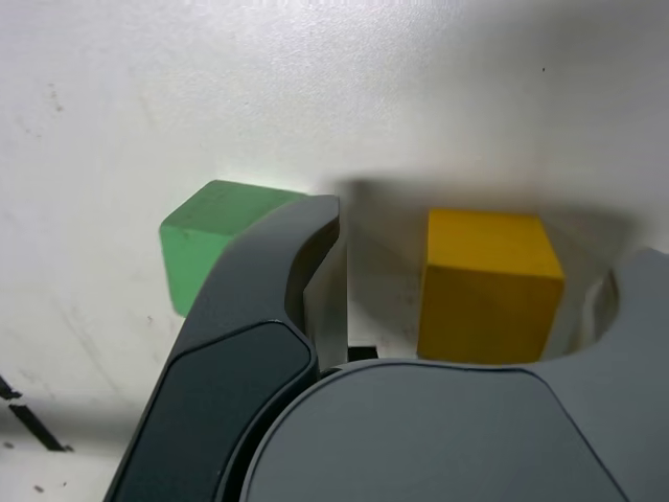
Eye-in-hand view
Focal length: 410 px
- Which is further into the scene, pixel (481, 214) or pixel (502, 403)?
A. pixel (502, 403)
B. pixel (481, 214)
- B. pixel (481, 214)
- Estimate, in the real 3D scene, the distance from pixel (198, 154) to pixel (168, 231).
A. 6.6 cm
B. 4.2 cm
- B. 4.2 cm
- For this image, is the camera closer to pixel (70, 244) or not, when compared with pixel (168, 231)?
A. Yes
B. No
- B. No
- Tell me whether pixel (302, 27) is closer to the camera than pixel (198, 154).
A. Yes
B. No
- A. Yes
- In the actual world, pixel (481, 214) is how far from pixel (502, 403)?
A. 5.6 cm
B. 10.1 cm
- B. 10.1 cm
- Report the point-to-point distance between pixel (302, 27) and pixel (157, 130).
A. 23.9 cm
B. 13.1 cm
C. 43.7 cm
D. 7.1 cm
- D. 7.1 cm
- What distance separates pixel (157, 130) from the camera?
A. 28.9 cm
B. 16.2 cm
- B. 16.2 cm
